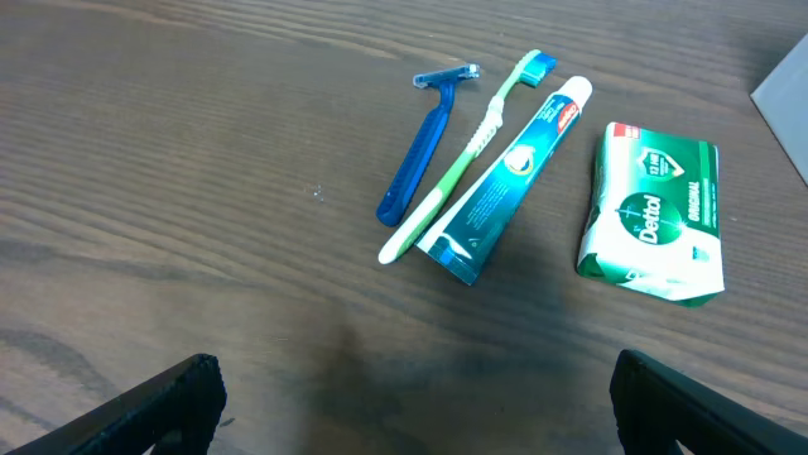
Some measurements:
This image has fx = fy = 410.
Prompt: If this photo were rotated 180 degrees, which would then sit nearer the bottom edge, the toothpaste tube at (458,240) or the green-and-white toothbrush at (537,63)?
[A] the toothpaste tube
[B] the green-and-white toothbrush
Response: B

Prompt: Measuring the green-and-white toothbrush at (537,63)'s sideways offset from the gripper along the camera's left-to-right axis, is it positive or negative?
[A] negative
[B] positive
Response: B

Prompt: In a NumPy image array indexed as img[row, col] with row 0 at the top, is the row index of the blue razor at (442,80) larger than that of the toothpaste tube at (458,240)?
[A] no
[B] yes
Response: A

